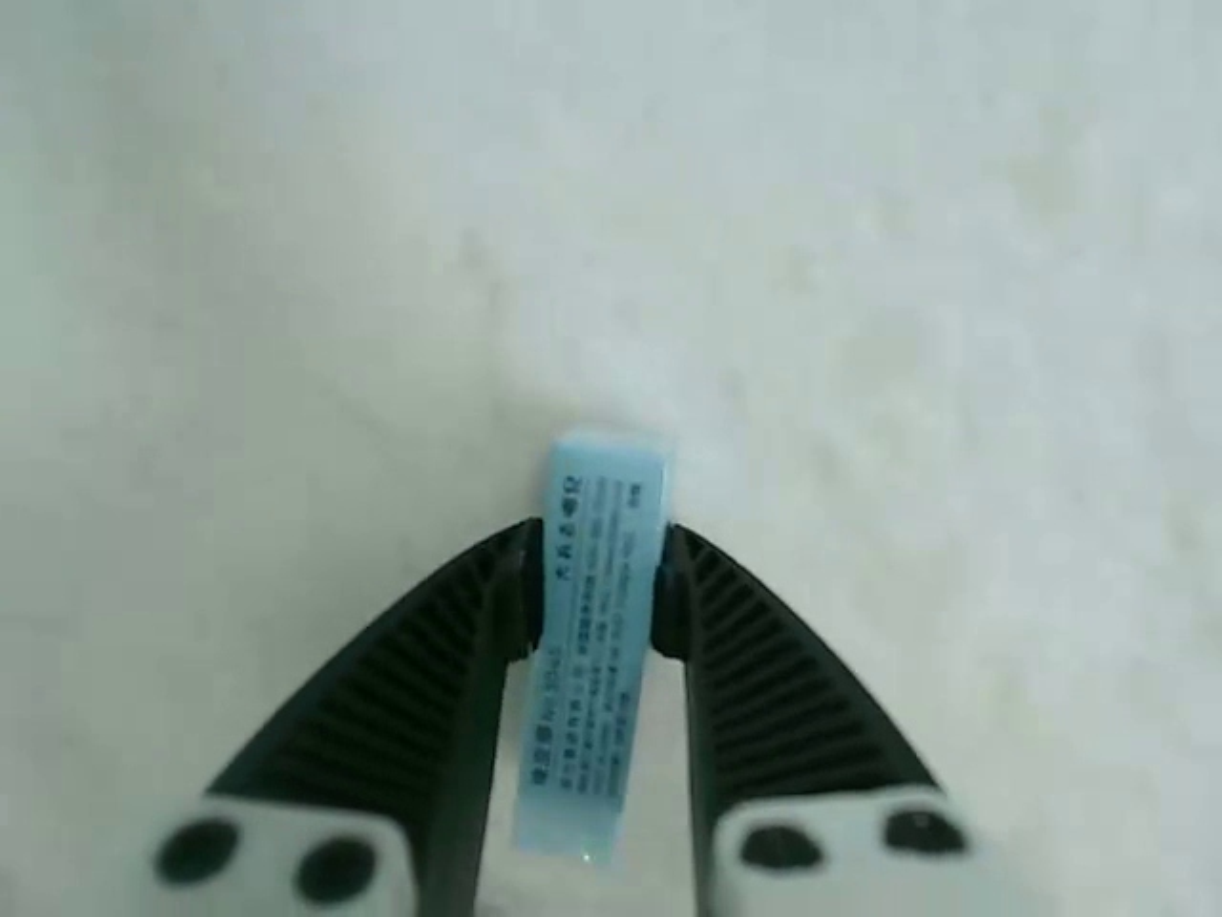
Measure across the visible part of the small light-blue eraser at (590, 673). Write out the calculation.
True size: about 6.8 cm
Edges: (574, 855), (611, 438)
Size in the image = sqrt((611 - 574)^2 + (855 - 438)^2) = 419 px
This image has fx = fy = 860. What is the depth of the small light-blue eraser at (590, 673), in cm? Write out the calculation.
Distance from the camera = focal length * true size / size in the image = 860 * 6.8 / 419 = 14.0 cm
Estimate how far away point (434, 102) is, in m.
0.140
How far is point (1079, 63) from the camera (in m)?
0.131
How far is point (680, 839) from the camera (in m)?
0.159
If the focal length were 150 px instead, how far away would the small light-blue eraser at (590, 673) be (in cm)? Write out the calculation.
Distance from the camera = focal length * true size / size in the image = 150 * 6.8 / 419 = 2.4 cm
